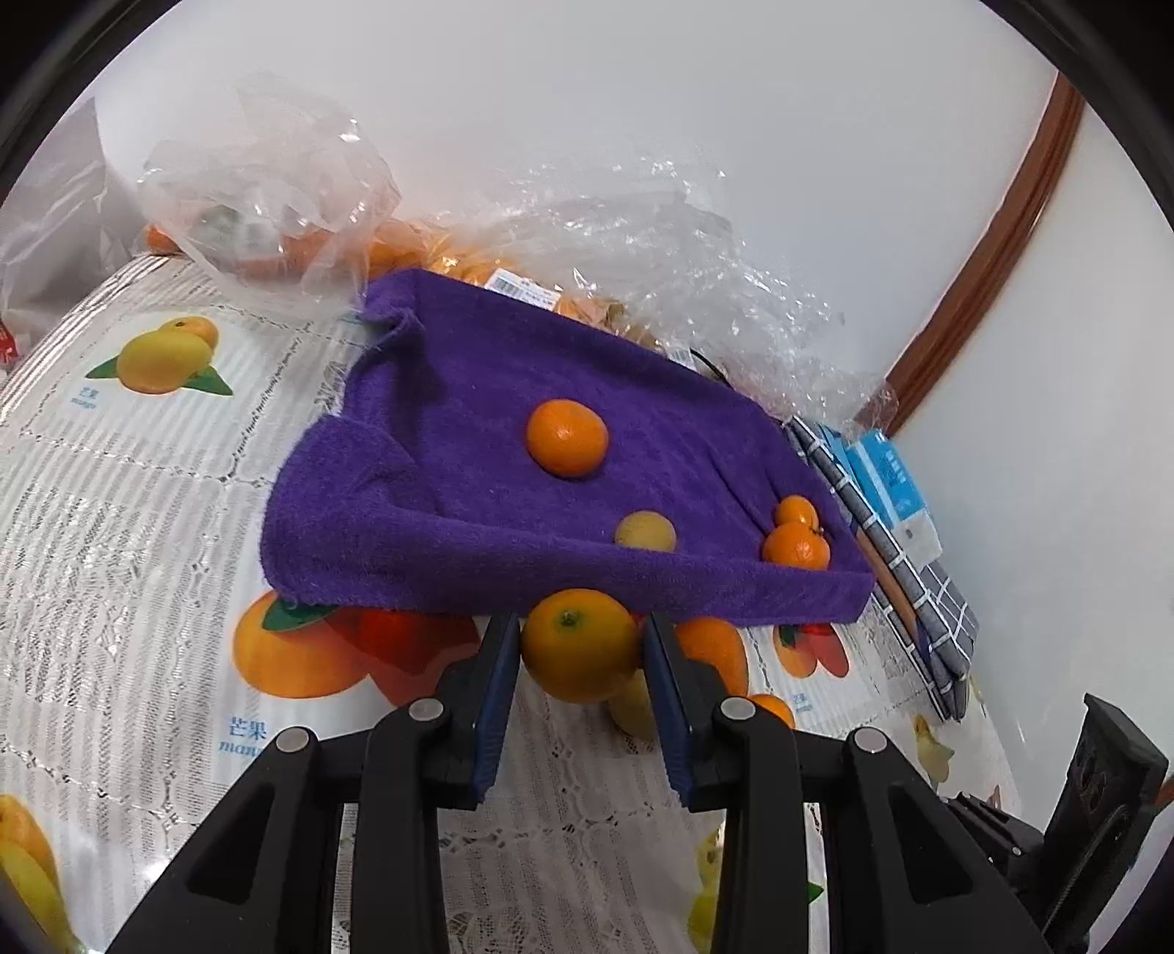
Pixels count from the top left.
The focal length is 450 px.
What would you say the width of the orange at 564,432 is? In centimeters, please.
4.1
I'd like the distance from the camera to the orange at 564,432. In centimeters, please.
21.0
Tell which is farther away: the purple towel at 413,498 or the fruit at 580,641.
purple towel
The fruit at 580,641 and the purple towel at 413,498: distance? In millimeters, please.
65
